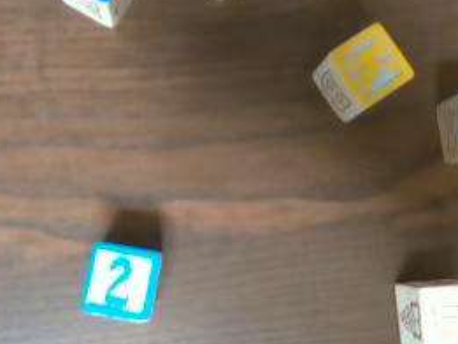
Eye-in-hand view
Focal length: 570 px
**Question:** Dragging the mouse pointer from the white block at <443, 306> to the yellow-faced cube at <365, 71> in this image, which way would it move, right or left?
**Answer:** left

**Question:** Where would the white block at <443, 306> land, top or bottom, once the image is given a quarter-turn counterclockwise?
**Answer:** top

